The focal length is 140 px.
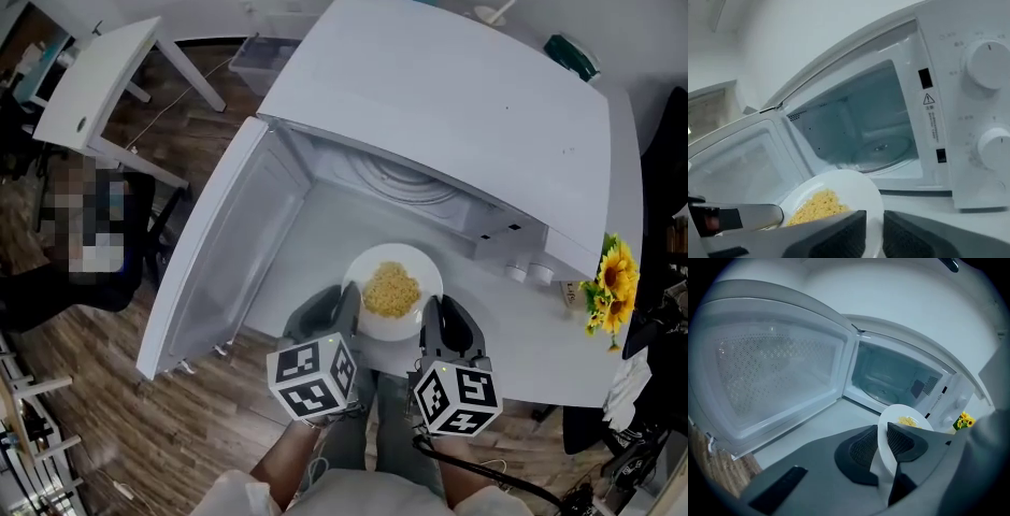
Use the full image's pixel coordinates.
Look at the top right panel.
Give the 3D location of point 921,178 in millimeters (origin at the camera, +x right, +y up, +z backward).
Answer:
(114, -78, -188)

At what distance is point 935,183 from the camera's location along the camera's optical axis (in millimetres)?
175

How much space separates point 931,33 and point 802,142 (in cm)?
35.3

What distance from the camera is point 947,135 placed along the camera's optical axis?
12.1 centimetres

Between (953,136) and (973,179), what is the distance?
0.199ft

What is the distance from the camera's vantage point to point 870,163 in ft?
1.05

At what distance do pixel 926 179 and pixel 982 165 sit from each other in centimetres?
9.6

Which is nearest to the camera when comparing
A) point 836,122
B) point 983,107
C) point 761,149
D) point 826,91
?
point 983,107

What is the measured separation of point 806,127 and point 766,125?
10.8 cm

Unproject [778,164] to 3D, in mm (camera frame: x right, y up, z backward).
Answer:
(-177, -85, -322)

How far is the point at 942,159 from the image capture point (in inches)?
6.24

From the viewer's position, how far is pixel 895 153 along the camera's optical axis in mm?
312

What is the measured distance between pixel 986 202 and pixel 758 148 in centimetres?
43.7

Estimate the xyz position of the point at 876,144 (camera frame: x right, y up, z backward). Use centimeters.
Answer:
(8.7, -4.9, -41.6)

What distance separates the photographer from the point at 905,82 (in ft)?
0.52

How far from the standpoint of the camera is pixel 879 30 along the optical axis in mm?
150

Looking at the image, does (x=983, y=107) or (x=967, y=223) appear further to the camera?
(x=967, y=223)

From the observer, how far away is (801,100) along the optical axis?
0.940 ft

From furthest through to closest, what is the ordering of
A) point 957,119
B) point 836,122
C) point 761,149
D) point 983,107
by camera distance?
1. point 836,122
2. point 761,149
3. point 957,119
4. point 983,107

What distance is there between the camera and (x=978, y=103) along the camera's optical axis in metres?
0.09

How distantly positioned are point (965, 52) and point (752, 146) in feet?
1.30

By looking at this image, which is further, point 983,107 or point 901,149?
point 901,149

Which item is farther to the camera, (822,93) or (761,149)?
(761,149)
